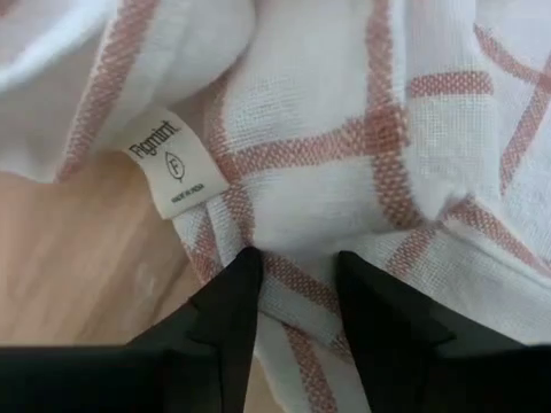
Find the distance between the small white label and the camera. 10.4 centimeters.
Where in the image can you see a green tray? Not in the image.
